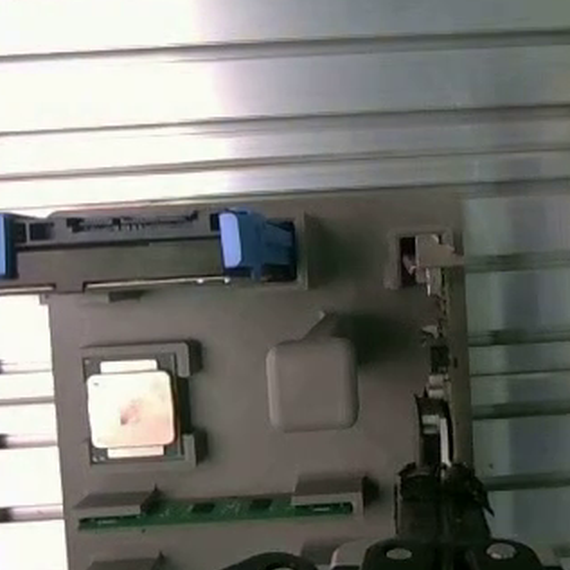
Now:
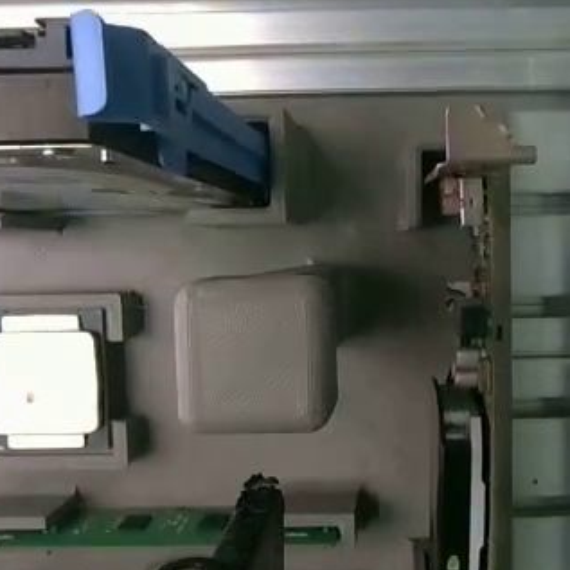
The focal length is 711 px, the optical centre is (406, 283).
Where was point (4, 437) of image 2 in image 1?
[105, 450]
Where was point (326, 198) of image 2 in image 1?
[331, 267]
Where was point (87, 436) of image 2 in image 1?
[165, 446]
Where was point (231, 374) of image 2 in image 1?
[300, 398]
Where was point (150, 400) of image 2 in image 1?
[208, 418]
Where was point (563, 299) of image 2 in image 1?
[505, 332]
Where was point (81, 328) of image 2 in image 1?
[159, 368]
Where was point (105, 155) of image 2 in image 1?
[227, 279]
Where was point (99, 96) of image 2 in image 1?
[237, 257]
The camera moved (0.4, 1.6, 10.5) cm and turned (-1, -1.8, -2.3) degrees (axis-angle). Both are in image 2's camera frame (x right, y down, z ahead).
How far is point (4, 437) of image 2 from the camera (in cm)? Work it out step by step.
In image 1: (105, 450)
Lens distortion: small
Corrected for the turn = (105, 450) rotated by (1, 1.8, 2.3) degrees = (126, 423)
Disparity in x = 126 - 4 = 122 px
Pixels from centre = 126 - 406 = -280 px
Depth = (focal length · move right - pixels from centre · move ahead) / disparity = (711 · 0.4 - (-280) · 10.5) / 122 = (284.4 - (-2940)) / 122 = 3224.4 / 122 = 26.4 cm
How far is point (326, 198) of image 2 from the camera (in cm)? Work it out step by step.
In image 1: (331, 267)
Lens distortion: small
Corrected for the turn = (331, 267) rotated by (1, 1.8, 2.3) degrees = (354, 252)
Disparity in y = 252 - 198 = 54 px
Pixels from centre = 252 - 283 = -31 px
Depth = (focal length · move down - pixels from centre · move ahead) / disparity = (711 · 1.6 - (-31) · 10.5) / 54 = (1137.6 - (-325.5)) / 54 = 1463.1 / 54 = 27.1 cm
